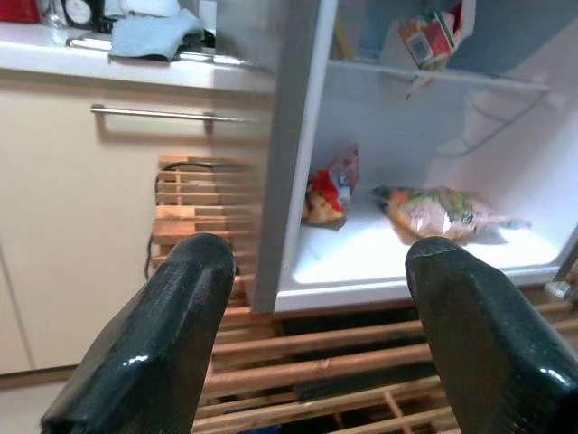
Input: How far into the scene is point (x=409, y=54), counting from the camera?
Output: 39.6 centimeters
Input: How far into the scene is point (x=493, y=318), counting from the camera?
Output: 6.5 centimeters
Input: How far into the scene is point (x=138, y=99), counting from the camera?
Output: 62.7 centimeters
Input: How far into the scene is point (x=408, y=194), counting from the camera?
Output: 48.9 centimeters
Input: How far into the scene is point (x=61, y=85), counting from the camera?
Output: 58.5 centimeters
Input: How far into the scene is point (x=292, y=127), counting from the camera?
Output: 27.0 centimeters
